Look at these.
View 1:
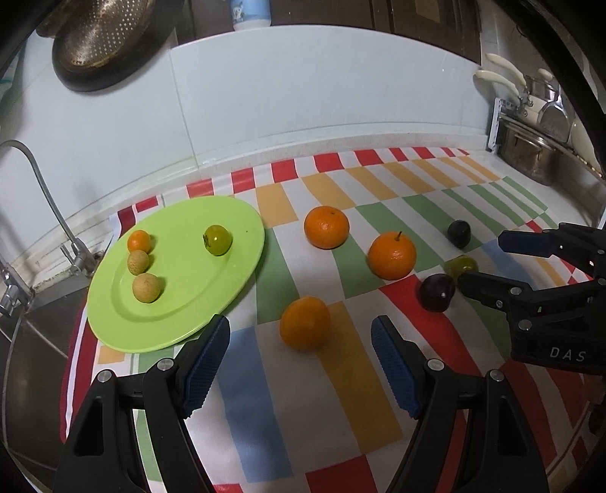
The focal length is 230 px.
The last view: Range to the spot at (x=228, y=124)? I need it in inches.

12 inches.

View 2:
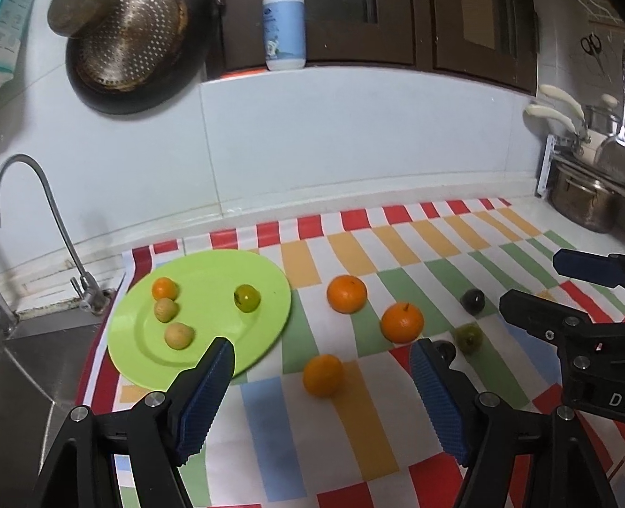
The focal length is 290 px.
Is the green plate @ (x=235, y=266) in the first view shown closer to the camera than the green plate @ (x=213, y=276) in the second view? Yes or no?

Yes.

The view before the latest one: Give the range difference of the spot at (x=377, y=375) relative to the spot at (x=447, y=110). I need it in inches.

-9 inches.

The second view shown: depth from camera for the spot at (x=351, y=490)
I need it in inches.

6 inches.

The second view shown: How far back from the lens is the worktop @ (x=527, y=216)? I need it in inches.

18 inches.

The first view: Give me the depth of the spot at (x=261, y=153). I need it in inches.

13 inches.

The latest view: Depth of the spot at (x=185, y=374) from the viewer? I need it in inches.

3 inches.

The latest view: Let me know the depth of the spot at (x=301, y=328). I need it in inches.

11 inches.

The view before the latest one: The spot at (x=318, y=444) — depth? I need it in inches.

4 inches.

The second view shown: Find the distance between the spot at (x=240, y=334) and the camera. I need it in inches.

11 inches.

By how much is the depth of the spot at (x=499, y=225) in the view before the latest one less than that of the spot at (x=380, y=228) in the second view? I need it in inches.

9 inches.

